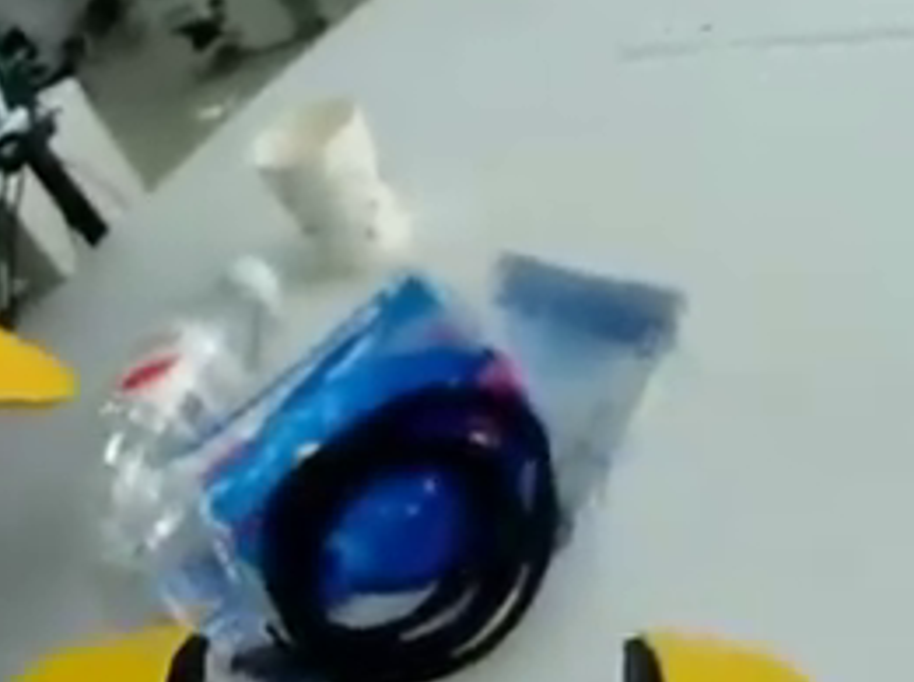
width of the paper cup in scene (centimetres): 5.2
farther object (the paper cup | the bottle): paper cup
the paper cup major axis length (centimetres): 10.0
